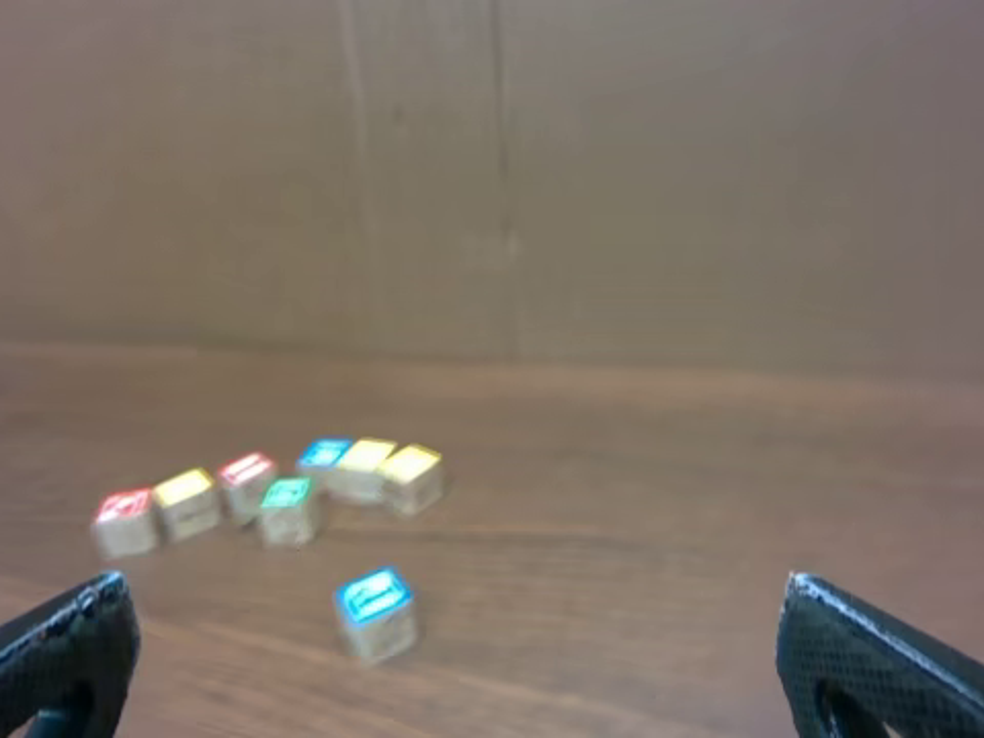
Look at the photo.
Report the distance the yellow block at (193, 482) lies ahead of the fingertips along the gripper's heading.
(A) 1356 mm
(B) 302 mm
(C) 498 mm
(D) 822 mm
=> B
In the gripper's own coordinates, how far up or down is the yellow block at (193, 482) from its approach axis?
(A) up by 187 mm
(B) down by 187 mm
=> B
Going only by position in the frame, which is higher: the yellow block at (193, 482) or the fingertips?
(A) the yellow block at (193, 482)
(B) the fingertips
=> A
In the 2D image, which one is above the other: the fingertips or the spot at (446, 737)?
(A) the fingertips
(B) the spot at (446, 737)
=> A
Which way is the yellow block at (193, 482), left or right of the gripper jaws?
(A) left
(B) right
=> A
